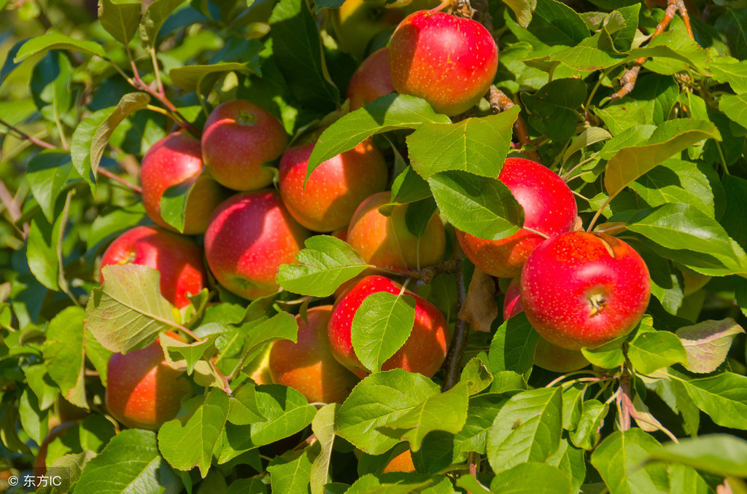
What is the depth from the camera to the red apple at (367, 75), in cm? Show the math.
Edges: (387, 47), (350, 110)
Actual size across the view ~ 5.1 cm
Size in the image = sqrt((387 - 350)**2 + (110 - 47)**2) = 73 px
Focal length ~ 2900 px
Depth = focal length * actual size / size in the image = 2900 * 5.1 / 73 = 202.6 cm
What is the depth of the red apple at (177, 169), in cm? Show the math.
Edges: (186, 131), (186, 233)
Actual size across the view ~ 7.3 cm
Size in the image = 233 - 131 = 102 px
Depth = focal length * actual size / size in the image = 2900 * 7.3 / 102 = 207.5 cm
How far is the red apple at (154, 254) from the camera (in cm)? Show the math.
Edges: (105, 250), (205, 284)
Actual size across the view ~ 7.6 cm
Size in the image = sqrt((205 - 105)**2 + (284 - 250)**2) = 106 px
Depth = focal length * actual size / size in the image = 2900 * 7.6 / 106 = 207.9 cm
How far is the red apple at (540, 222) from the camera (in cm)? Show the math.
Edges: (552, 170), (482, 271)
Actual size across the view ~ 7.8 cm
Size in the image = sqrt((552 - 482)**2 + (271 - 170)**2) = 123 px
Depth = focal length * actual size / size in the image = 2900 * 7.8 / 123 = 183.9 cm
